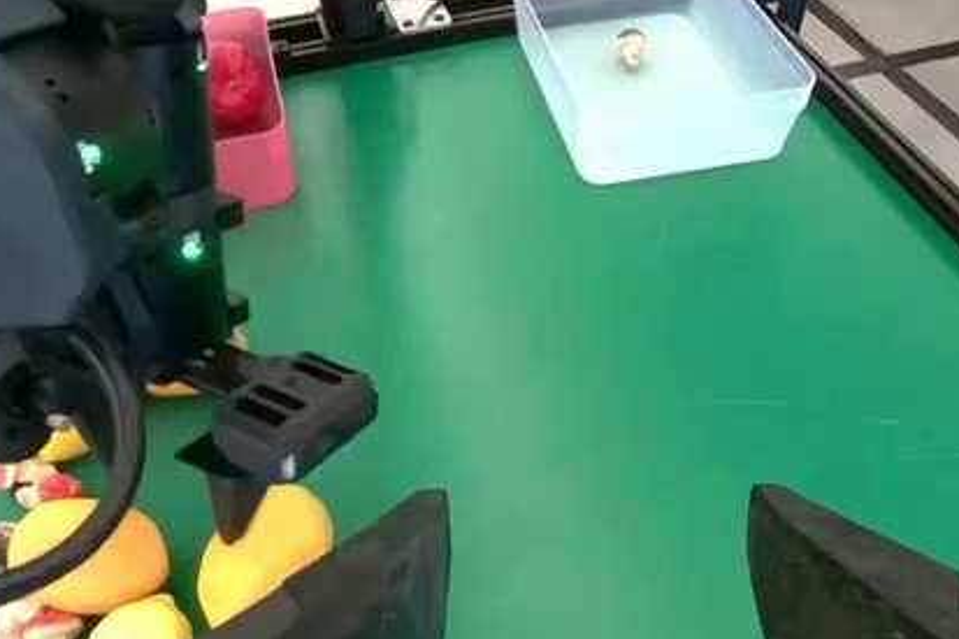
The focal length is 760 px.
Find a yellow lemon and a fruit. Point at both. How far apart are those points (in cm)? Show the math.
Yellow lemon: at (142, 630), depth ≈ 35.5 cm
Fruit: at (282, 544), depth ≈ 37.7 cm
Difference in the image plane ≈ 6.9 cm
Depth difference = 37.7 - 35.5 = 2.2 cm
Total distance = sqrt(difference in the image plane^2 + depth difference^2) = sqrt(6.9^2 + 2.2^2) = 7.2 cm
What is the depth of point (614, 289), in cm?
54.4
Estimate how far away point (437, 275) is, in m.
0.551
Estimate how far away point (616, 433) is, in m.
0.473
